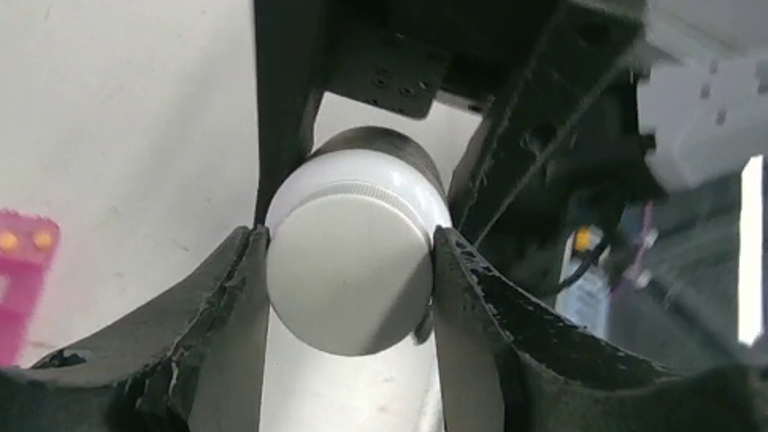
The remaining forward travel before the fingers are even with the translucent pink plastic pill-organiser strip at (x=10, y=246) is 105 mm.
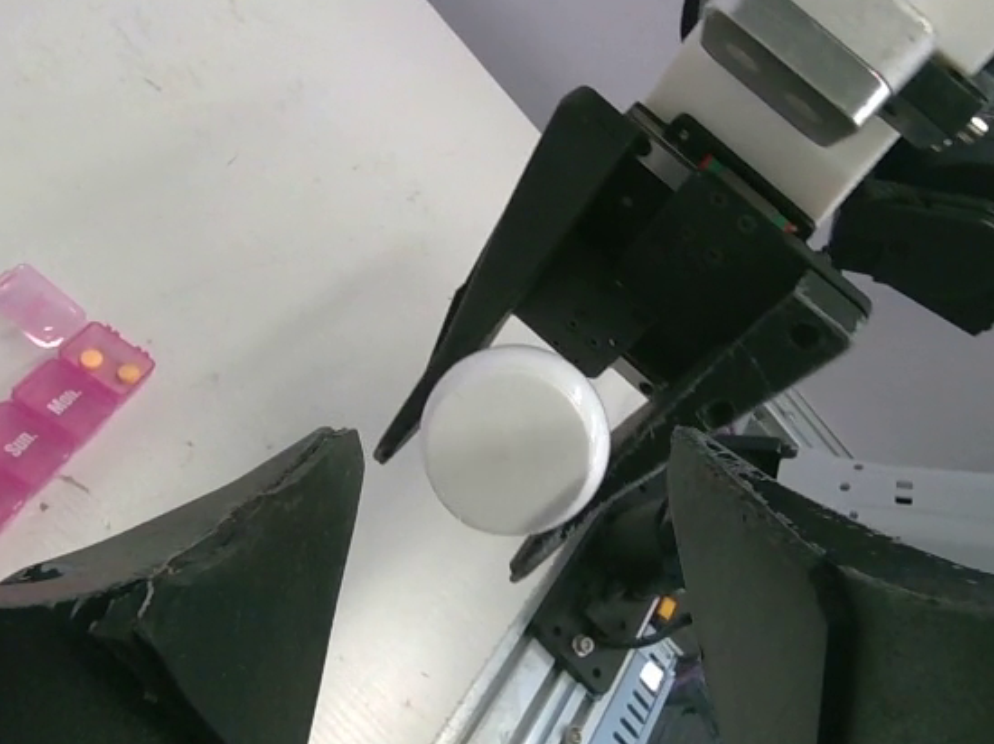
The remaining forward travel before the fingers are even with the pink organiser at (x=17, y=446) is 88 mm.
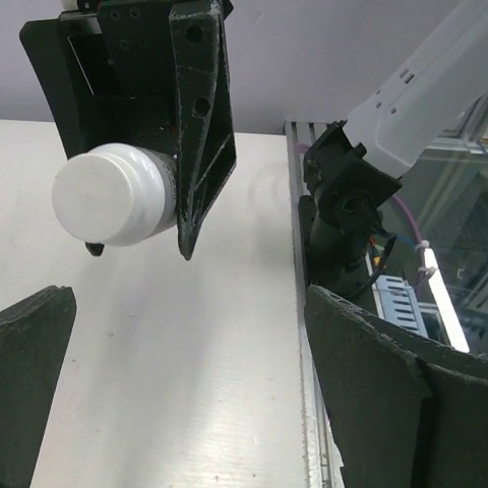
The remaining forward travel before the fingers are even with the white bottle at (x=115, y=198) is 41 mm.
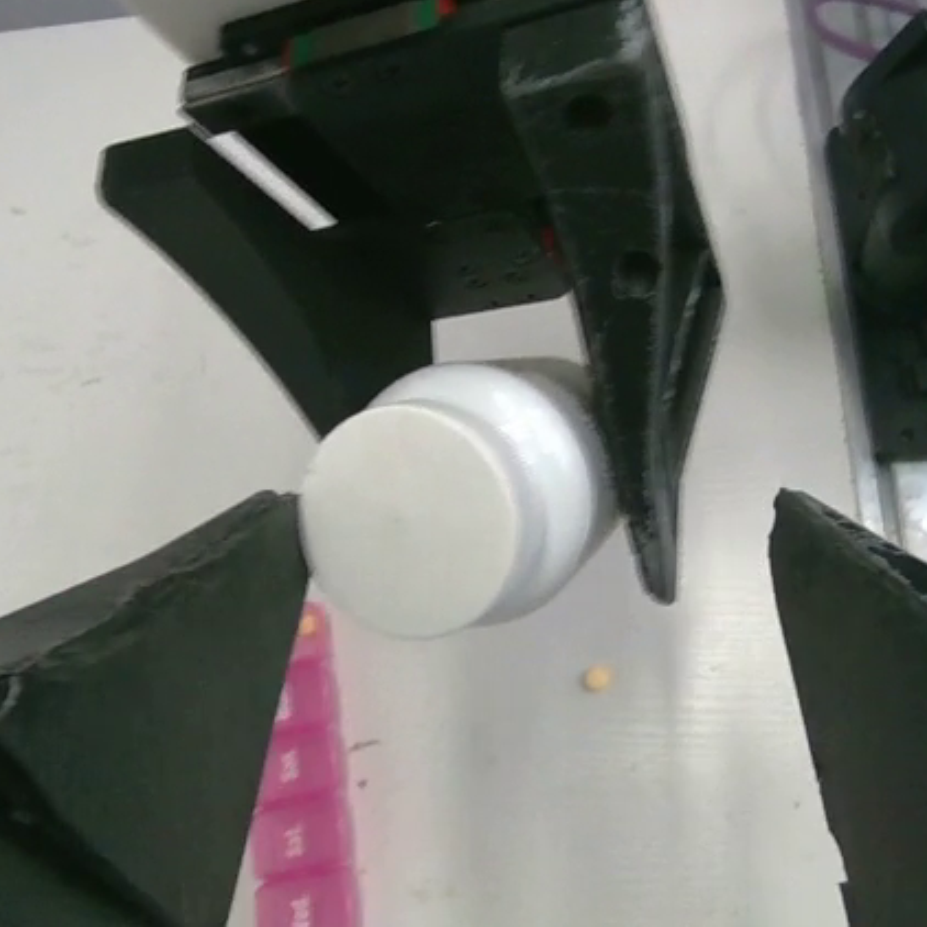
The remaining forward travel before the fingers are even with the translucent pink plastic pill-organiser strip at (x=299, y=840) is 8 mm.
